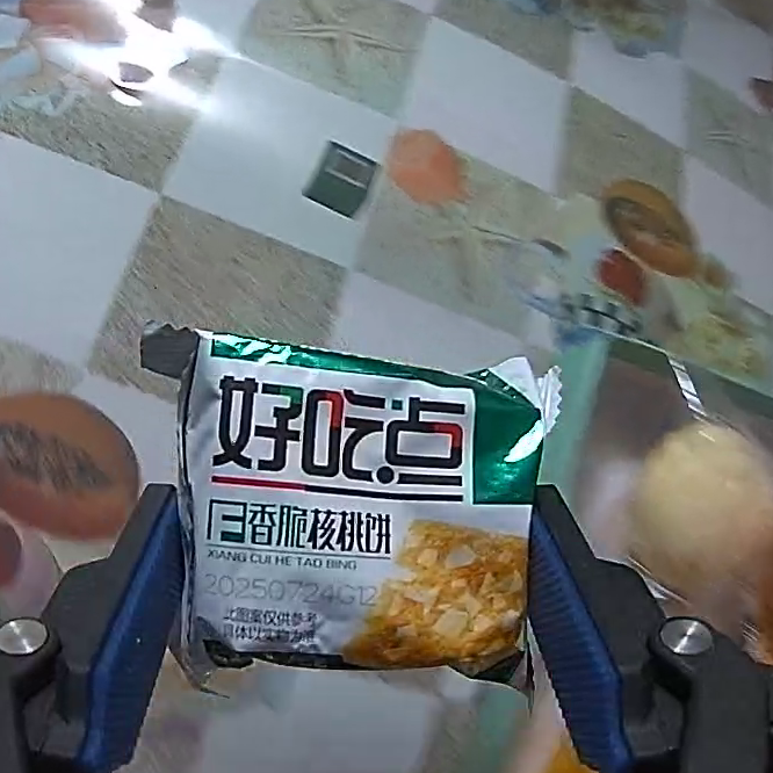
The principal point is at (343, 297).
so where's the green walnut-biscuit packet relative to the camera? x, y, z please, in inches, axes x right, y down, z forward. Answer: [0.1, 1.1, 4.0]
